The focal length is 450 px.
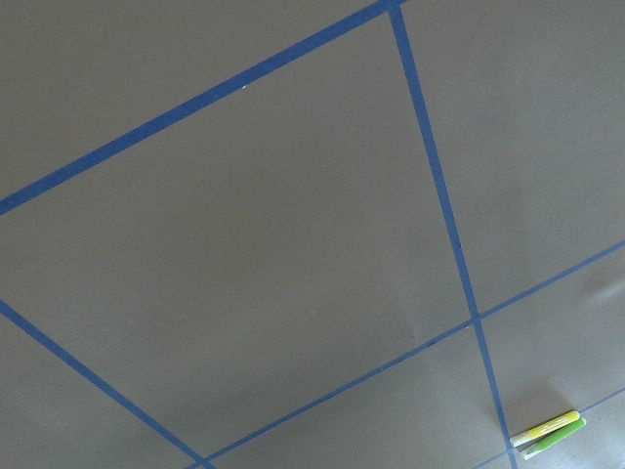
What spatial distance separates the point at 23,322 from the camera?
1.320 feet

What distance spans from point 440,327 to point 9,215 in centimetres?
47.0

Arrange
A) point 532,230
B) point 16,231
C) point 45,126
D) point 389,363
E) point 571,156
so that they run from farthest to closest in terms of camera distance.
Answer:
point 389,363, point 532,230, point 571,156, point 16,231, point 45,126

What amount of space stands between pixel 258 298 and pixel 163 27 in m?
0.260

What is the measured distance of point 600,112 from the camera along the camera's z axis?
450 millimetres

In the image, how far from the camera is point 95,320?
1.384ft

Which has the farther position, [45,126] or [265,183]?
[265,183]

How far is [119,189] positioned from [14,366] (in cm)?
21.5

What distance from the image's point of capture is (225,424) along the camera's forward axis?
0.556 metres

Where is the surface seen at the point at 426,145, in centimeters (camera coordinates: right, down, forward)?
(10.4, -8.4, 41.6)

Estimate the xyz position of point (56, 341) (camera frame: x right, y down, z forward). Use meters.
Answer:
(-0.240, 0.098, 0.423)

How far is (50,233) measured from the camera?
0.365 m

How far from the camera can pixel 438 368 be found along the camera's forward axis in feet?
2.018

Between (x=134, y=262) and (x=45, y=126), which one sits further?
(x=134, y=262)

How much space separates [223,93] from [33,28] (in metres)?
0.126

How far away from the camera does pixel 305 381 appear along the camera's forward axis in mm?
553

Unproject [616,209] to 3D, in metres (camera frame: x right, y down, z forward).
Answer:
(0.360, -0.032, 0.535)

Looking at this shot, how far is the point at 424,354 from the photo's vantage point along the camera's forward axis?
589 mm

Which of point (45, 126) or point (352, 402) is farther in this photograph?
point (352, 402)

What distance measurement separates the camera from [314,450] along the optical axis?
0.642 meters

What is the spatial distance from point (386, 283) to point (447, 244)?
3.10 inches

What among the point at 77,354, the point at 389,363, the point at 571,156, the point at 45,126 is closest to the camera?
the point at 45,126

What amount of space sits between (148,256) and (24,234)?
9.6 cm
